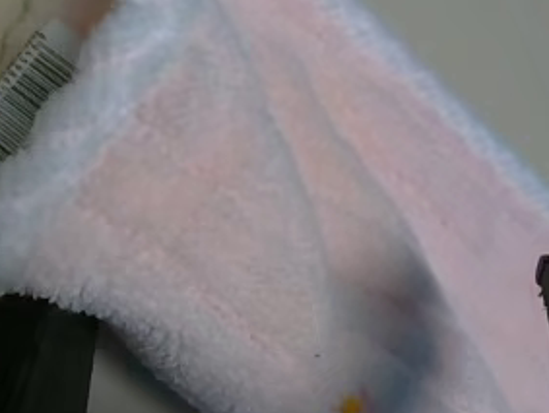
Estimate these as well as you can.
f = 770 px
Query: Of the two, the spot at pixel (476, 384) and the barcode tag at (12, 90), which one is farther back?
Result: the spot at pixel (476, 384)
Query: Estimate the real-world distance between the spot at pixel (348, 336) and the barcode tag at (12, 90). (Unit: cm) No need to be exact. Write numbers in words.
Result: seven centimetres
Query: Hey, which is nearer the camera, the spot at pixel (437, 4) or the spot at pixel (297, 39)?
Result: the spot at pixel (297, 39)
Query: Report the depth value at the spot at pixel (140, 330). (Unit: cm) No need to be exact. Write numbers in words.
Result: eleven centimetres
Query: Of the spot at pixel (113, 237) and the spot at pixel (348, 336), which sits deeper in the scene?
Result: the spot at pixel (348, 336)
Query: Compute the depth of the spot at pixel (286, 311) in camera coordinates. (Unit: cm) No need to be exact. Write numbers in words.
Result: thirteen centimetres
